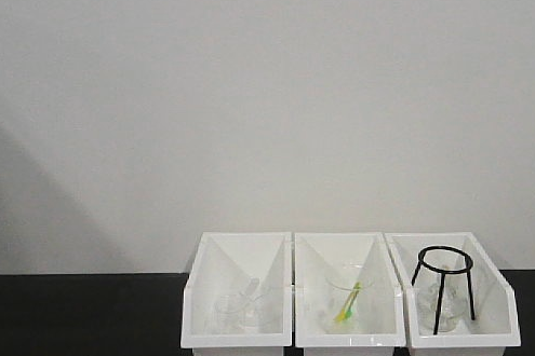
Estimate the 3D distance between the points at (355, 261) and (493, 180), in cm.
29.3
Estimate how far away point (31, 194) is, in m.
0.952
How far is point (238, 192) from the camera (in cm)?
95.8
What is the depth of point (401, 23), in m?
0.846
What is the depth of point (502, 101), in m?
0.909
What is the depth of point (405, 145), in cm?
92.5
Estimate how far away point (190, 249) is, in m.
0.997
